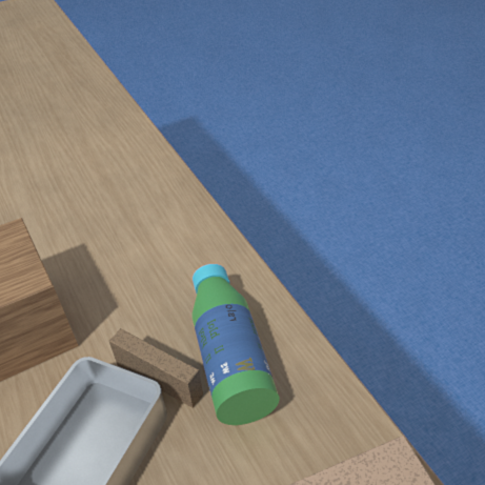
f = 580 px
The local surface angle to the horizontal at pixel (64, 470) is 0°.
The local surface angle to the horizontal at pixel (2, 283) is 0°.
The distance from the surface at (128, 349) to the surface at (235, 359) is 8 centimeters.
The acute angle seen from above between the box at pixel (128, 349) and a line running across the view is 32°.
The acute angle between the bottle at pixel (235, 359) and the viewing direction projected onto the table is 12°.
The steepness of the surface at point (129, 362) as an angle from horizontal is 90°.
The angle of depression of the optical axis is 45°.
